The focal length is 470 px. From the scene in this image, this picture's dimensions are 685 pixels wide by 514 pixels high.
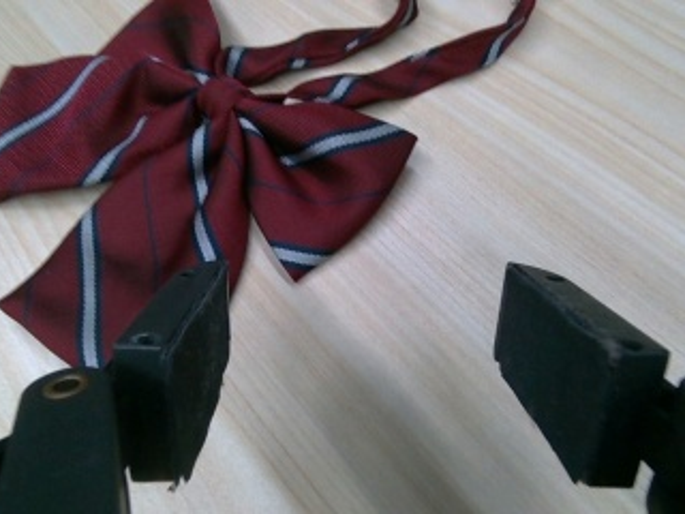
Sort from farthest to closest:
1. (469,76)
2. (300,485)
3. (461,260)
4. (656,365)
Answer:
1. (469,76)
2. (461,260)
3. (300,485)
4. (656,365)

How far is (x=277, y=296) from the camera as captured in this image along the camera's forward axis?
5.61 inches

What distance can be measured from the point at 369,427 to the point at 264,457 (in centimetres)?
3.0

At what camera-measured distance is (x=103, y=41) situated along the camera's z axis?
186 millimetres

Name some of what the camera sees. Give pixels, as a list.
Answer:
- red bow tie (189, 161)

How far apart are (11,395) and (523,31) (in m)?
0.21

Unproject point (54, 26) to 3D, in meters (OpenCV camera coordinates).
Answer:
(-0.123, -0.098, 0.191)

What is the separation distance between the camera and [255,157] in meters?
0.15

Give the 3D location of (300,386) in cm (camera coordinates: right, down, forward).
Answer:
(-1.2, 3.7, 13.3)

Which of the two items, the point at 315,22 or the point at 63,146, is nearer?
the point at 63,146

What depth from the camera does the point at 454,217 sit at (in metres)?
0.15

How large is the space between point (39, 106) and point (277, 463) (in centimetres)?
14.9

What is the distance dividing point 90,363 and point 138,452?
0.09 metres

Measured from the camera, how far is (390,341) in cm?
13.6

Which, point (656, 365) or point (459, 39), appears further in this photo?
point (459, 39)

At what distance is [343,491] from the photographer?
0.401 ft

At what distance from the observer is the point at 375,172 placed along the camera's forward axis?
146 millimetres

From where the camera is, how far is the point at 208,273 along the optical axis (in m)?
0.09
